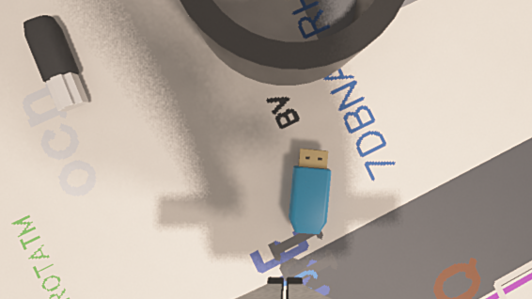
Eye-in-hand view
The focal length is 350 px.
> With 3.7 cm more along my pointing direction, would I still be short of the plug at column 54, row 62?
no
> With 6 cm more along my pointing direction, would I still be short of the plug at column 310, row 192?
no
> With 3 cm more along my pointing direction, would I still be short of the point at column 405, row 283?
yes
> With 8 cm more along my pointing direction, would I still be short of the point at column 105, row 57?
no
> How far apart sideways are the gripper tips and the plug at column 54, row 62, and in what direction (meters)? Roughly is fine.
0.11 m to the left
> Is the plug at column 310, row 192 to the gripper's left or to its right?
right
